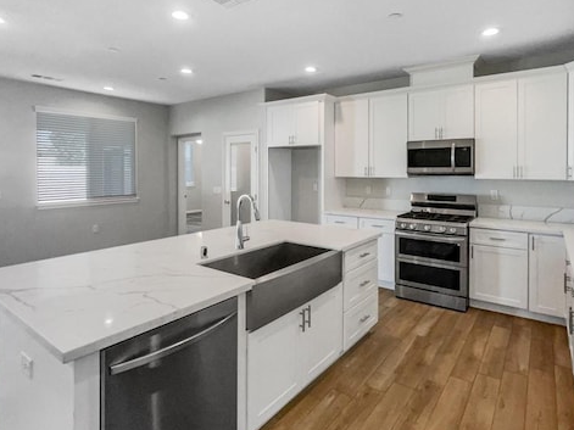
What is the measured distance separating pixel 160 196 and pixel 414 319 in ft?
17.2

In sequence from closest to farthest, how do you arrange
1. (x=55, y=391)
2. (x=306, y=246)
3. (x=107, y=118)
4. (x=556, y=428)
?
(x=55, y=391)
(x=556, y=428)
(x=306, y=246)
(x=107, y=118)

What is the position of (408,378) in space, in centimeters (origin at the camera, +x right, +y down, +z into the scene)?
(86, 114, 256)

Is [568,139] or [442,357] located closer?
[442,357]

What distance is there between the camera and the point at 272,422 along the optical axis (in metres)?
2.10

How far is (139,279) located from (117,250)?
77 centimetres

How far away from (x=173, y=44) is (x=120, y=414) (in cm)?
347

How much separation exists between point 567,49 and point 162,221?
6.47m

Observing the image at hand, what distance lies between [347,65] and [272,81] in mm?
1211

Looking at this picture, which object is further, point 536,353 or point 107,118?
point 107,118

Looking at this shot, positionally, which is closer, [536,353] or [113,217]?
[536,353]

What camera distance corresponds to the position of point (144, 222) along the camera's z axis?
6934 millimetres

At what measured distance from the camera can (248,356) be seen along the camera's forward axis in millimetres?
1841

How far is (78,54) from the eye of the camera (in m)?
4.13

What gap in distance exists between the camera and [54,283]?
176 centimetres

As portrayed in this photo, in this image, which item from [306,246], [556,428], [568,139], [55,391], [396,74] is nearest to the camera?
[55,391]

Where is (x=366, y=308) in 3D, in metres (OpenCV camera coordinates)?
(0.67, 0.79, 3.10)

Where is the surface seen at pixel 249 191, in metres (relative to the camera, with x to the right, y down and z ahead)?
(-0.58, -0.35, 5.91)

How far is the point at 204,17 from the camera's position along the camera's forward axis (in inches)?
123

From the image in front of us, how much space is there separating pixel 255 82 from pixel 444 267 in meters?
3.47

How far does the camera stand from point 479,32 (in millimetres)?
3335

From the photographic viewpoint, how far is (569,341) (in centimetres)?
275

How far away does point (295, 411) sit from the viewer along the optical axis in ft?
7.24
